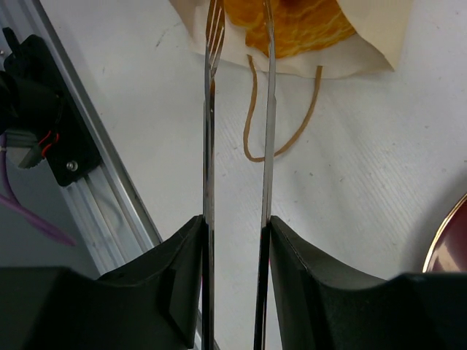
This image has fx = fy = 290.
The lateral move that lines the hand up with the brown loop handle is 0.8 inches to the right.
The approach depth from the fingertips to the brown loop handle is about 5.0 inches.
